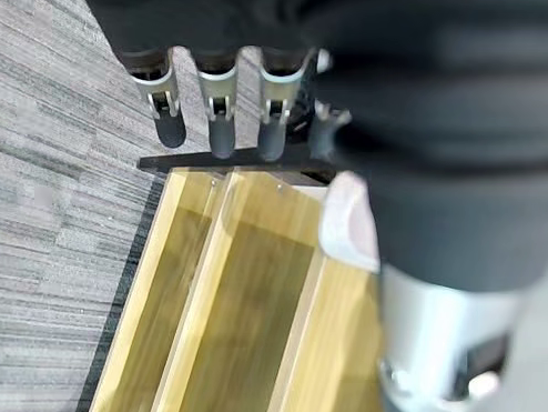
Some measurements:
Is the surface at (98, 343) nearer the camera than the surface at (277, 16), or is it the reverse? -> The surface at (277, 16), it seems.
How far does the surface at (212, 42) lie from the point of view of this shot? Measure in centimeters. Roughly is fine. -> It's roughly 8 cm from the lens.
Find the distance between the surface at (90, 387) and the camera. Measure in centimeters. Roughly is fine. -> It's 66 cm away.
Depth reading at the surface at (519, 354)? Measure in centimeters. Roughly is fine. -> Roughly 38 cm from the viewpoint.
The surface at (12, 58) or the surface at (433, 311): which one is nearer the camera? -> The surface at (433, 311) is closer.
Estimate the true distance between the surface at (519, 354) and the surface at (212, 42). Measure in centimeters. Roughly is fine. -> That's roughly 46 cm.
